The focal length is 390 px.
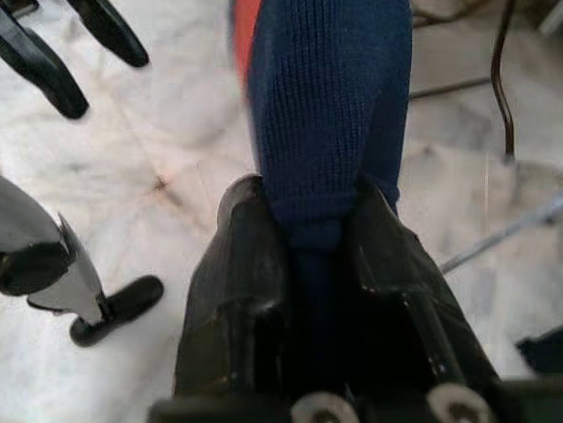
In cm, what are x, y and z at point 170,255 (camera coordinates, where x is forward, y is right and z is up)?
(86.2, -24.7, -9.7)

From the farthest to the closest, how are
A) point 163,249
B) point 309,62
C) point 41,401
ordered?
point 163,249
point 41,401
point 309,62

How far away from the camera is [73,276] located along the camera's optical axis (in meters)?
0.508

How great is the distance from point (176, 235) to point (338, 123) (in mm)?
854

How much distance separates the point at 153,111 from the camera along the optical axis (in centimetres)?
102.1

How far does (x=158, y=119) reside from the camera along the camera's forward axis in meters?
1.010

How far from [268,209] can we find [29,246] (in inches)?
17.54

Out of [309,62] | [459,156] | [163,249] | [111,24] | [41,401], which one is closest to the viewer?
[309,62]

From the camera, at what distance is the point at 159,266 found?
2.782 feet

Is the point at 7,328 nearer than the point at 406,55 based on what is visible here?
No

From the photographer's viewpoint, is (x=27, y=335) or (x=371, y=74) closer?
(x=371, y=74)

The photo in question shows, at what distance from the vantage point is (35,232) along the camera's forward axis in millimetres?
417

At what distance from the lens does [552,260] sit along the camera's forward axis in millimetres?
970

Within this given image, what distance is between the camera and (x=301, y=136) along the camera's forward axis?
0.070 metres

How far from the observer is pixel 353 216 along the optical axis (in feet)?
0.225

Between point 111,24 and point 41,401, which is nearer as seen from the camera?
point 111,24

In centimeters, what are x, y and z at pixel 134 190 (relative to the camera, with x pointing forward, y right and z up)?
(92.7, -35.4, 5.1)

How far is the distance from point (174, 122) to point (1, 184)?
66.6 centimetres

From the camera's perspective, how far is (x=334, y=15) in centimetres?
6.8

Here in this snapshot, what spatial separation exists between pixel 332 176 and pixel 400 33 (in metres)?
0.036

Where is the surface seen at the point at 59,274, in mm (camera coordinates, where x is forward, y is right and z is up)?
(464, -269, -76)

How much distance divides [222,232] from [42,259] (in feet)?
1.482

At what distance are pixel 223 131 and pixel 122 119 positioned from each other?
0.889 ft
